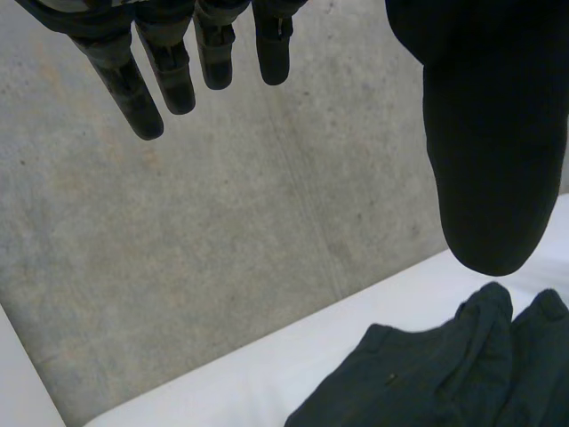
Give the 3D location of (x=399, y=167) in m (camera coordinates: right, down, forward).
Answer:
(0.247, -0.106, 0.754)

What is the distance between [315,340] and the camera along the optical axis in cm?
62.8

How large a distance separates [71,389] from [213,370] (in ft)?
0.85

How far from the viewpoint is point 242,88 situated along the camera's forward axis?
660 millimetres

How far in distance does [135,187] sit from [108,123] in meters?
0.12

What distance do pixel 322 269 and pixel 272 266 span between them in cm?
10.7

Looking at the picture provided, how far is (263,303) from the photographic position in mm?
705

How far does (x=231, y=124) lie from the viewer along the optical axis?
66.0 centimetres

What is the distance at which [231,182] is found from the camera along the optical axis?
67.0 centimetres

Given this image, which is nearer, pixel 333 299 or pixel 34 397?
pixel 34 397

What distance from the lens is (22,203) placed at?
23.09 inches

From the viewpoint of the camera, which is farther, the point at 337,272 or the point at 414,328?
the point at 337,272

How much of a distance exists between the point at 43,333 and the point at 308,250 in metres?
0.51

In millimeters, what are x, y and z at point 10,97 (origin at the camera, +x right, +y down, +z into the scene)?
(-451, -196, 568)

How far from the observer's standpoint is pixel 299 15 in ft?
2.21

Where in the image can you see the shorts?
[444, 374]

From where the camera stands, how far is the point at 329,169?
0.72 metres
